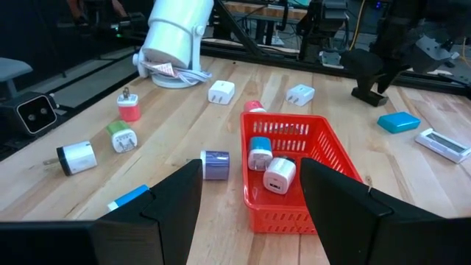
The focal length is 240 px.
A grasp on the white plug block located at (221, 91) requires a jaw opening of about 4.5 cm.
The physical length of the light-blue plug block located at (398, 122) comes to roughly 7.0 cm.
